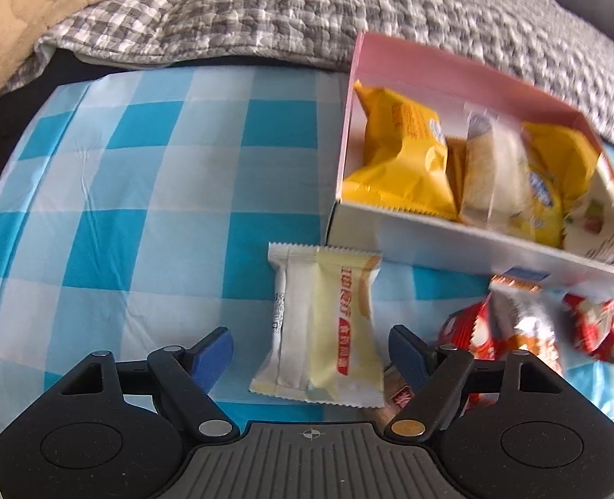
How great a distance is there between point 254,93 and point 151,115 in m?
0.091

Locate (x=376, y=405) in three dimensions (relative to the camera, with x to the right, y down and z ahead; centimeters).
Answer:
(3.3, 7.5, 14.4)

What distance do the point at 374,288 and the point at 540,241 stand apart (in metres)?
0.116

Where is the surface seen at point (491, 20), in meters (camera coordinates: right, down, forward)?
(0.213, -0.267, 0.268)

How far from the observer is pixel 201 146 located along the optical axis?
22.9 centimetres

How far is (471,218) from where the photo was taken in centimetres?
17.6

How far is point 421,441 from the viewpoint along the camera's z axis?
0.183 ft

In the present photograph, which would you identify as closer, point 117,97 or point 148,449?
point 148,449

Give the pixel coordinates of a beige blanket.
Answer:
[48,1]

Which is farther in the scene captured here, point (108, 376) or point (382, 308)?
point (382, 308)

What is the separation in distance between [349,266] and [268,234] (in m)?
0.055

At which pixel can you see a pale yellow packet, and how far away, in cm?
(334, 323), 16.5 cm

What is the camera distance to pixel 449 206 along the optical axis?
0.180 metres

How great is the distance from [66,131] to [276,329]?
26.6 centimetres

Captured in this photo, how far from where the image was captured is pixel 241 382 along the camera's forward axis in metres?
0.161

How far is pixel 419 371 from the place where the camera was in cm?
10.3

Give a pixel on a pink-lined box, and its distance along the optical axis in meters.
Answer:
(480, 248), 0.162 meters

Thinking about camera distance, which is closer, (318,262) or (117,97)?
(318,262)

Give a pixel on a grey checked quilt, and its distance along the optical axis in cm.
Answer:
(356, 14), 26.7 cm

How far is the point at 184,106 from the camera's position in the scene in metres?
0.248

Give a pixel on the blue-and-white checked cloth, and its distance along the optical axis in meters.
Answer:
(135, 194), 0.206 meters

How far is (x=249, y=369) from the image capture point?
0.164m
